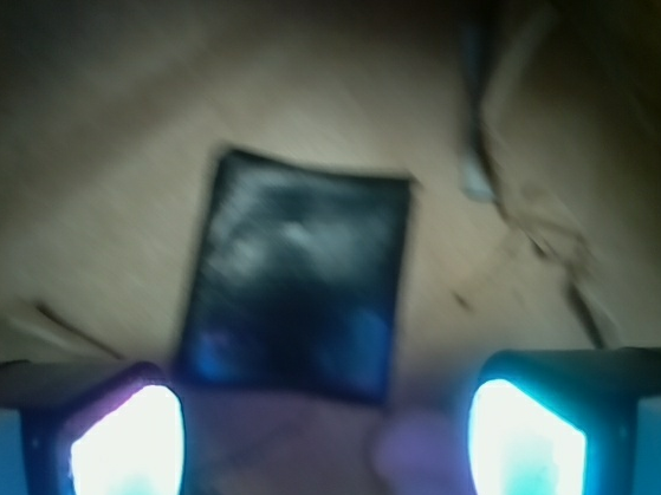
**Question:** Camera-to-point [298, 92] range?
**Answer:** Roughly 10.1 centimeters

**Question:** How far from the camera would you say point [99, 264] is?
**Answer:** Roughly 8.8 centimeters

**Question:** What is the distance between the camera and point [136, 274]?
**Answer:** Roughly 8.9 centimeters

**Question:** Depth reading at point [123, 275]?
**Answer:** Roughly 8.9 centimeters

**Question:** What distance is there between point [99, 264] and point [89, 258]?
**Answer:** Roughly 0.3 centimeters

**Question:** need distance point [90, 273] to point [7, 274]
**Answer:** Roughly 2.0 centimeters

